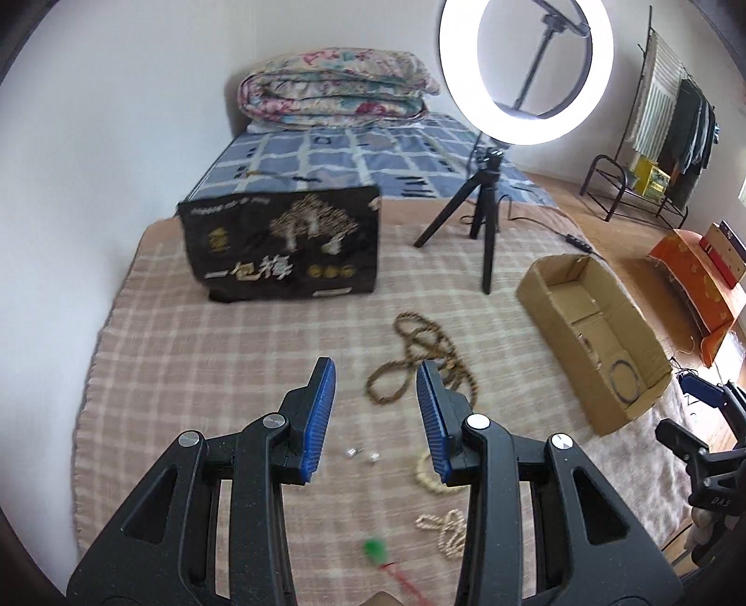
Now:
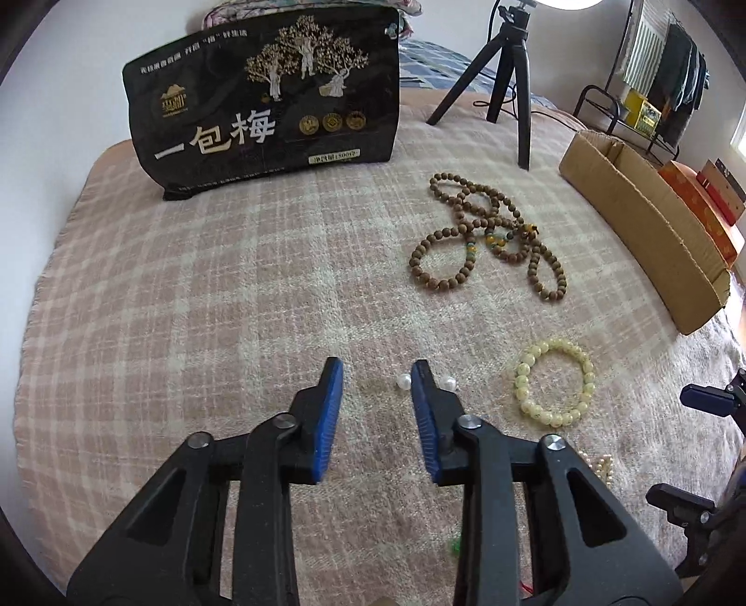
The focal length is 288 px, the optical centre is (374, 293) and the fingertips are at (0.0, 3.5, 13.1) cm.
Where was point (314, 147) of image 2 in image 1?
[318, 285]
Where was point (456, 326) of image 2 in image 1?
[386, 424]
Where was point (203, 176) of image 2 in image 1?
[240, 292]
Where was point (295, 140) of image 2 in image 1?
[305, 280]
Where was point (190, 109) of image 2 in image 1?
[231, 248]
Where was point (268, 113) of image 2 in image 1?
[287, 258]
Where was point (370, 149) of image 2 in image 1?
[359, 286]
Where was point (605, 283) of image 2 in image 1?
[517, 399]
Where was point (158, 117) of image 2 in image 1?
[207, 249]
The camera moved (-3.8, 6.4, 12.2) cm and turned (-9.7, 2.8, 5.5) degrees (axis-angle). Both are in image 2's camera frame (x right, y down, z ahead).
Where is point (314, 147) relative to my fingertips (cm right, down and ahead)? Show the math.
In image 1: (318, 285)
Lens distortion: too large to triangulate
Estimated depth: about 22.0 cm
Right of the camera: about -5.1 cm
Down from the camera: about -12.6 cm
From the fingertips = (right, down, depth) - fingertips = (-5.1, -12.6, 22.0) - (0.0, 3.5, 13.1) = (-5.1, -16.1, 8.9) cm
Between the fingers? no
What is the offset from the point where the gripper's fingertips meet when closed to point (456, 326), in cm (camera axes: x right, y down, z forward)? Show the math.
In image 1: (386, 424)
Lens distortion: small
Corrected for the turn = (386, 424) rotated by (9.7, -2.8, -5.5) degrees = (381, 368)
Parallax in x = 381 - 456 = -75 px
Pixels from centre = 381 - 374 = 7 px
Depth = (focal length * move right - pixels from centre * move ahead) / parallax = (288 * (-3.8) - 7 * 12.2) / (-75) = (-1094.4 - 85.4) / (-75) = -1179.8 / (-75) = 15.7 cm
Right of the camera = (x - centre x) * depth / focal length = (456 - 374) * 15.7 / 288 = 4.5 cm
Down from the camera = (y - centre y) * depth / focal length = (326 - 293) * 15.7 / 288 = 1.8 cm
From the fingertips = (right, down, depth) - fingertips = (4.5, 1.8, 15.7) - (0.0, 3.5, 13.1) = (4.5, -1.7, 2.6) cm
Between the fingers? no
